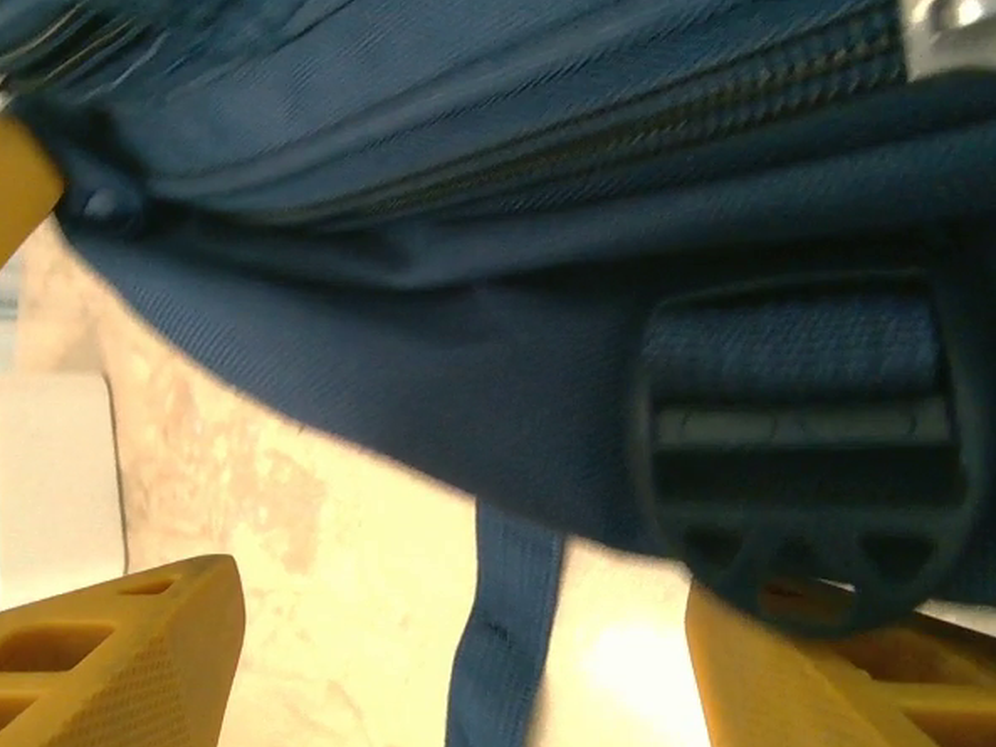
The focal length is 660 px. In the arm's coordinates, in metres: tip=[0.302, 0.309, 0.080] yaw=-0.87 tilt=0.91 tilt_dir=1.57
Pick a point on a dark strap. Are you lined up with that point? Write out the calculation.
Dark strap: pixel (508, 638)
Spot straight below the gripper: (670, 538)
Error right in the picture ≈ -0.044 m
Error up in the picture ≈ -0.030 m
Picture right, in the arm's axes = (cos(yaw), sin(yaw)) = (cos(-0.87), sin(-0.87)) = (0.645, -0.764)
Picture up, in the arm's axes = (-sin(yaw), cos(yaw)) = (0.764, 0.645)
Move = error right · picture right + error up · picture up = -0.044 · (0.645, -0.764) + (-0.030) · (0.764, 0.645) = (-0.051, 0.014) m
New position = tip + move = (0.302, 0.309) + (-0.051, 0.014) = (0.251, 0.323) m
Distance to move = √((-0.051)² + 0.014²) = 0.053 m
Lined up (within 0.02 m)? 0.053 ≥ 0.02, so no
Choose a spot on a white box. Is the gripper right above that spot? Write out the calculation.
White box: pixel (29, 487)
Spot straight below the gripper: (670, 538)
Error right in the picture ≈ -0.326 m
Error up in the picture ≈ -0.013 m (as if seen from straight overhead; perspective puts the point's pixel above the landing spot)
Picture right, in the arm's axes = (cos(yaw), sin(yaw)) = (cos(-0.87), sin(-0.87)) = (0.645, -0.764)
Picture up, in the arm's axes = (-sin(yaw), cos(yaw)) = (0.764, 0.645)
Move = error right · picture right + error up · picture up = -0.326 · (0.645, -0.764) + (-0.013) · (0.764, 0.645) = (-0.220, 0.241) m
New position = tip + move = (0.302, 0.309) + (-0.220, 0.241) = (0.082, 0.550) m
Distance to move = √((-0.220)² + 0.241²) = 0.326 m
Lined up (within 0.02 m)? 0.326 ≥ 0.02, so no
